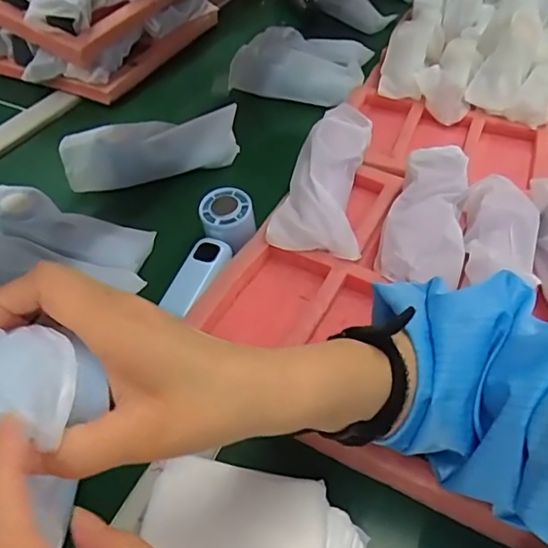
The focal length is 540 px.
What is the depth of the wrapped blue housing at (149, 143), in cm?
64.6
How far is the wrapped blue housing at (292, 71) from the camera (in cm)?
82.9
